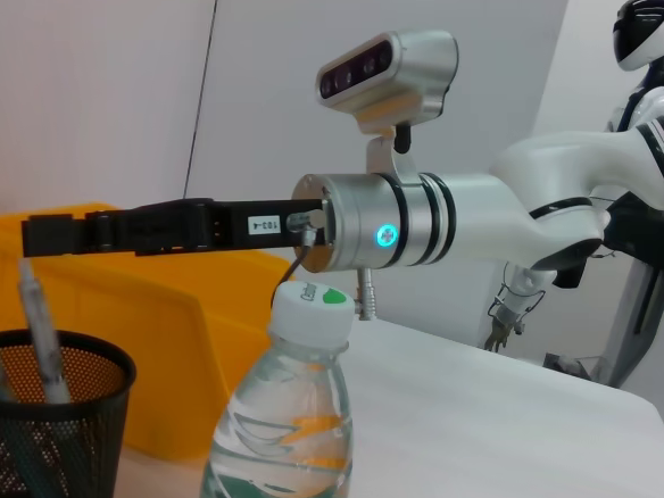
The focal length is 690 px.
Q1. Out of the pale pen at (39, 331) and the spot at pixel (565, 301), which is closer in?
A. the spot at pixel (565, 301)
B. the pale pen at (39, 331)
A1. B. the pale pen at (39, 331)

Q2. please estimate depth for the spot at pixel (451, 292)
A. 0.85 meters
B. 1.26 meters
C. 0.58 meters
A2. A. 0.85 meters

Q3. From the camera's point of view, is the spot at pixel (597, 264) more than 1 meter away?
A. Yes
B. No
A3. A. Yes

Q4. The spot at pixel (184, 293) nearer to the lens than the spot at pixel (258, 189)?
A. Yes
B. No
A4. A. Yes

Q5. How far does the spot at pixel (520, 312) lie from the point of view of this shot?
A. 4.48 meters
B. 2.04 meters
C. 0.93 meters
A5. B. 2.04 meters

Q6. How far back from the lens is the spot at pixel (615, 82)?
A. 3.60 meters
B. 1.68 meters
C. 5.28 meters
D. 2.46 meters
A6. D. 2.46 meters

